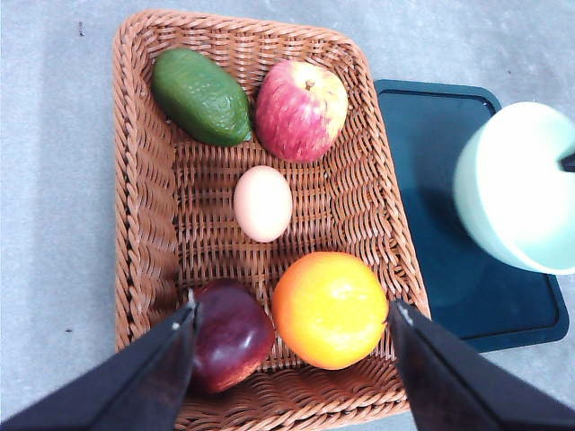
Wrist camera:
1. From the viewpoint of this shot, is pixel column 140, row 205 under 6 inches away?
no
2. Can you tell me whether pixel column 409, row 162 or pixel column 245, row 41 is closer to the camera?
pixel column 245, row 41
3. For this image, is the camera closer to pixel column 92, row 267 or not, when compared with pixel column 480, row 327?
yes
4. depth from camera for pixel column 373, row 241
about 12.4 inches
